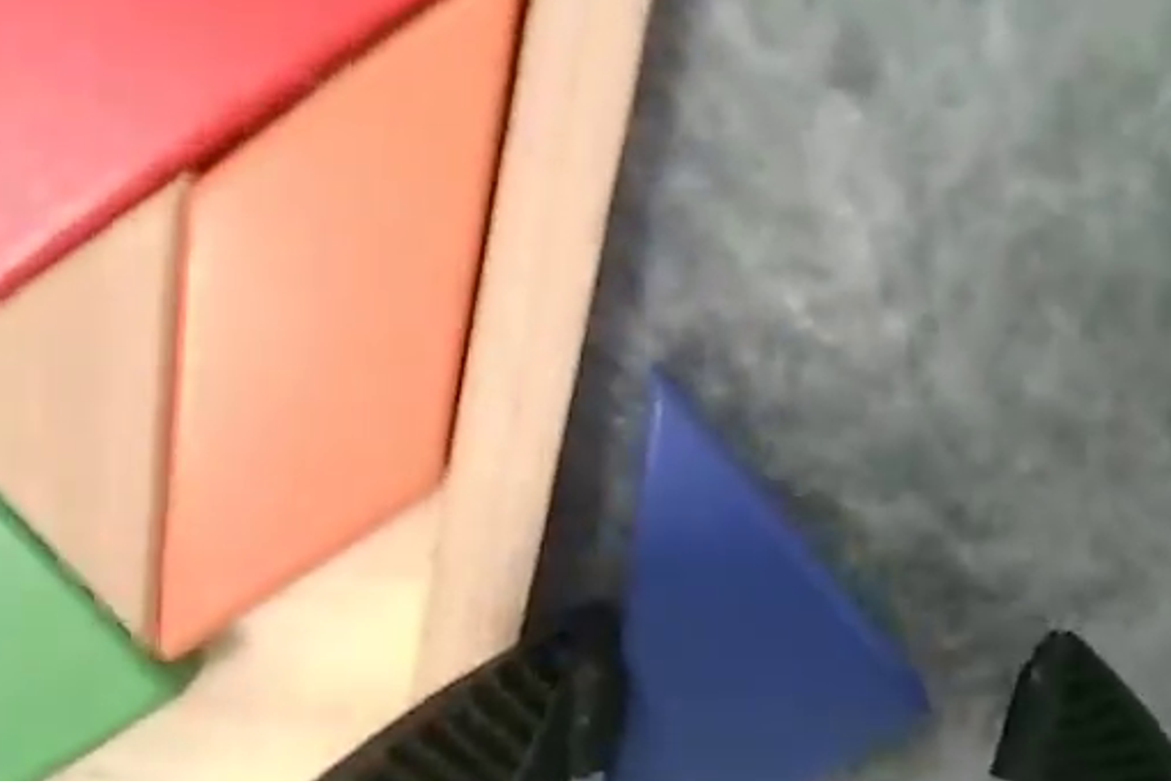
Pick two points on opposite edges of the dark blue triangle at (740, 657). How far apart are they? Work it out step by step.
Physical size ≈ 3.2 cm
Opposite edges: (621, 644), (920, 678)
Size in pixels = √((920 - 621)² + (678 - 644)²) = 301 px
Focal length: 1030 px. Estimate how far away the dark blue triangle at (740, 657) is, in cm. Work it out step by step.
Depth = focal length · physical size / size in pixels = 1030 · 3.2 / 301 = 11.0 cm
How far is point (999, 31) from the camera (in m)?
0.098
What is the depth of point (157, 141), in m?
0.091
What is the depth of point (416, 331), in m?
0.098
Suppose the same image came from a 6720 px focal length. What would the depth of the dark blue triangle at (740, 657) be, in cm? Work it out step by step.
Depth = focal length · physical size / size in pixels = 6720 · 3.2 / 301 = 71.4 cm
